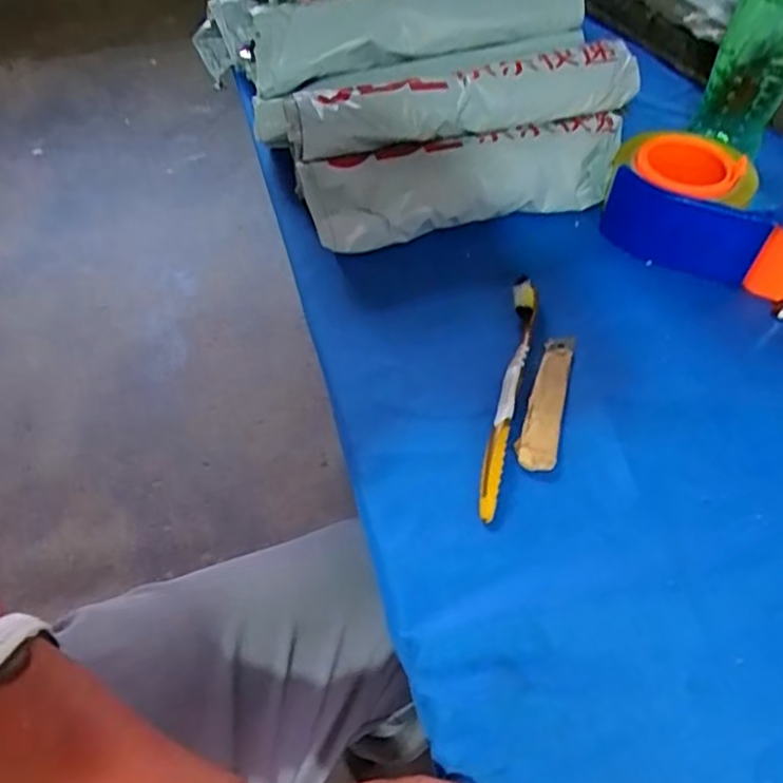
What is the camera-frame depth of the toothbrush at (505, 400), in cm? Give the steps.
Opposite edges: (529, 278), (486, 523)
True size across the view ~ 15.9 cm
Size in pixels = sqrt((529 - 486)**2 + (523 - 278)**2) = 249 px
Focal length ~ 650 px
Distance = focal length * true size / size in pixels = 650 * 15.9 / 249 = 41.5 cm
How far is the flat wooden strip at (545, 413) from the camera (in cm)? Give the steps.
Opposite edges: (553, 339), (533, 472)
True size across the view ~ 8.7 cm
Size in pixels = sqrt((553 - 533)**2 + (472 - 339)**2) = 134 px
Distance = focal length * true size / size in pixels = 650 * 8.7 / 134 = 42.2 cm
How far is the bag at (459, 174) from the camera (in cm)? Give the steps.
Opposite edges: (301, 198), (620, 142)
True size across the view ~ 25.6 cm
Size in pixels = sqrt((620 - 301)**2 + (198 - 142)**2) = 324 px
Distance = focal length * true size / size in pixels = 650 * 25.6 / 324 = 51.4 cm
